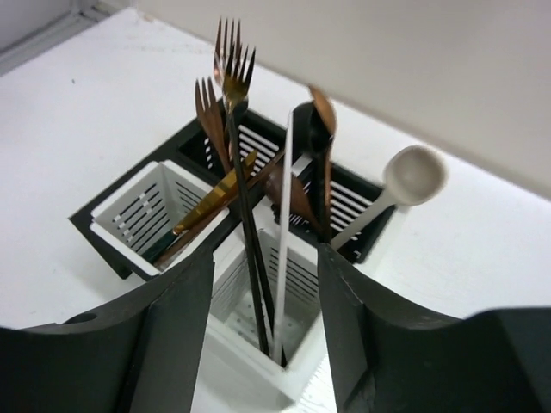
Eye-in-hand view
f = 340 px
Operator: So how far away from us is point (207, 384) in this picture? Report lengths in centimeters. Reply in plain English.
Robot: Looking through the camera, point (207, 384) is about 32cm away.
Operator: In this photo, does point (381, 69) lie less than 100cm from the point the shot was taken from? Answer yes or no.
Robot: yes
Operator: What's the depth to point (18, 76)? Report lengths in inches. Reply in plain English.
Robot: Point (18, 76) lies at roughly 21in from the camera.
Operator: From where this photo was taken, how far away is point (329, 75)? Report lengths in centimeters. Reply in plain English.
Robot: The distance between the lens and point (329, 75) is 53cm.
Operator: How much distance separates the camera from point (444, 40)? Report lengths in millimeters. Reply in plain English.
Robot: From the viewpoint of this photo, point (444, 40) is 405mm away.
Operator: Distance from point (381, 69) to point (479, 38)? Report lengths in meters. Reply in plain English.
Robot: The straight-line distance between point (479, 38) and point (381, 69) is 0.12m.
